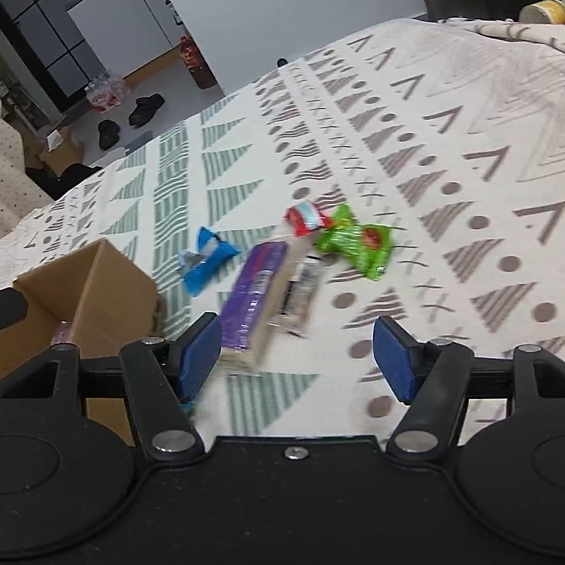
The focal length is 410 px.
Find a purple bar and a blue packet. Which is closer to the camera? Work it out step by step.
Purple bar: at (254, 296), depth ≈ 31.6 cm
Blue packet: at (207, 260), depth ≈ 38.0 cm
Comparison: 31.6 < 38.0
Closer: purple bar
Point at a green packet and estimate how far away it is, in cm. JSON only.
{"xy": [359, 246], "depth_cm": 32.0}
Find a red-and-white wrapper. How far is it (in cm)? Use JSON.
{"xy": [307, 216], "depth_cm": 34.4}
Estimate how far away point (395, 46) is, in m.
0.521
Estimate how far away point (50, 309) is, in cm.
39.5
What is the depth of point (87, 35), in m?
2.315
